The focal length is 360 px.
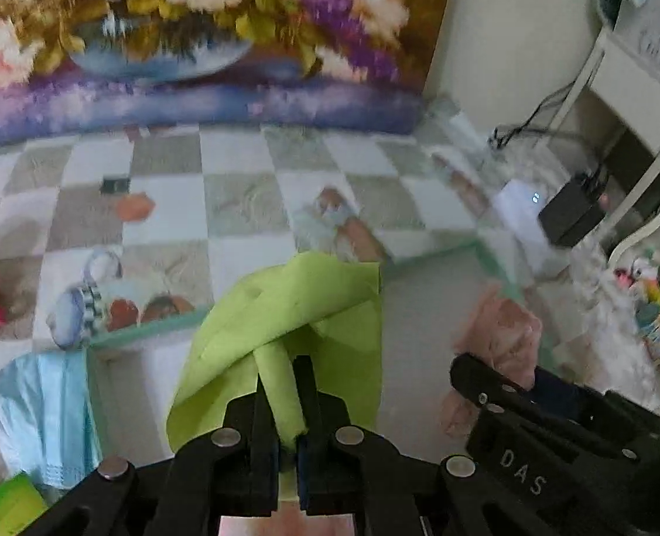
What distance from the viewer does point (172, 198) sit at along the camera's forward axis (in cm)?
25.1

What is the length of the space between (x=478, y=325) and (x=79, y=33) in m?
0.373

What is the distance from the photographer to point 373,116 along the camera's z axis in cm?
37.2

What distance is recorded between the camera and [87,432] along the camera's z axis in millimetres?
135

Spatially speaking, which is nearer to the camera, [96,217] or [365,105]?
[96,217]

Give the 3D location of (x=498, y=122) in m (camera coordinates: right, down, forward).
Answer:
(0.290, -0.240, 0.522)

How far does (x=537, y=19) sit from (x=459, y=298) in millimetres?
471

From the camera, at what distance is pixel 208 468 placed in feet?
0.207

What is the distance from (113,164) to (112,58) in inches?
4.04

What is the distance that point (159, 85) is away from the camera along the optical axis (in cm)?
27.3

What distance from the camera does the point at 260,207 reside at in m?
0.270

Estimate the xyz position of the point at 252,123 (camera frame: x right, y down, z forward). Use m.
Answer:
(-0.075, -0.145, 0.334)

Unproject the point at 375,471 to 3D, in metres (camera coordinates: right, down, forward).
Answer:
(0.011, 0.042, 0.066)

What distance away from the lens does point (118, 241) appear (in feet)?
0.716

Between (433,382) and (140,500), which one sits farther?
(433,382)

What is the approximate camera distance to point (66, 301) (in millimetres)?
183

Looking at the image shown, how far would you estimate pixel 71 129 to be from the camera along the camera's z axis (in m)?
0.262

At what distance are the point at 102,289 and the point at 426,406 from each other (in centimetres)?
22.2

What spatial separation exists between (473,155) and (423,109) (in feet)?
0.324

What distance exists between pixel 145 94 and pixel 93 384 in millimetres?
262

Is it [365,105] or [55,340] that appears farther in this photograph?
[365,105]

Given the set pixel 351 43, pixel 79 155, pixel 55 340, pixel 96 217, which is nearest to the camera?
pixel 55 340

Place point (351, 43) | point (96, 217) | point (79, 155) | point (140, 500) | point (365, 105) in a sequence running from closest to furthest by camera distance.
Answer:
point (140, 500)
point (96, 217)
point (79, 155)
point (351, 43)
point (365, 105)
